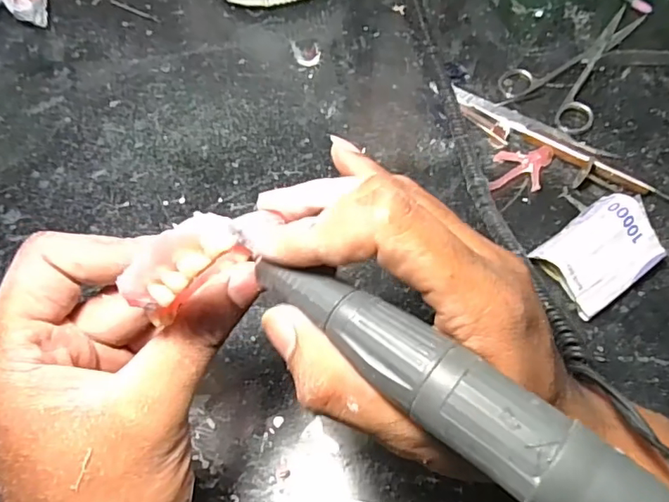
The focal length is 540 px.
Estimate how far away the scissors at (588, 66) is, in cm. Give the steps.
Opposite edges: (638, 0), (569, 136)
True size parallel to the image plane ≈ 11.3 cm
Size in the image = √((638 − 569)² + (136 − 0)²) = 153 px
Depth = focal length × true size / size in the image = 540 × 11.3 / 153 = 39.9 cm
